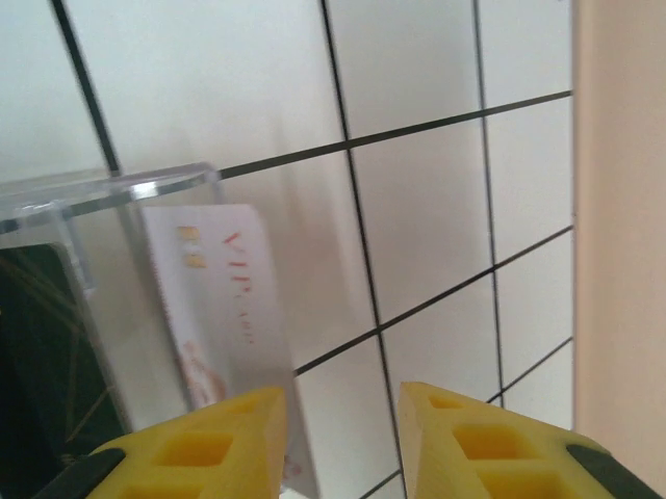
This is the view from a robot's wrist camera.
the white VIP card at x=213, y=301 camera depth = 11 centimeters
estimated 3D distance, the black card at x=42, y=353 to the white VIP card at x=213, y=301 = 4 centimeters
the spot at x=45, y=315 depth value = 10 centimeters
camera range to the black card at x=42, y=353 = 10 centimeters
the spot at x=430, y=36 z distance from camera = 21 centimeters
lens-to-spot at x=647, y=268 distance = 31 centimeters
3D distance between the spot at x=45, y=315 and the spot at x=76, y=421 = 3 centimeters
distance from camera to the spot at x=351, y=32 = 19 centimeters
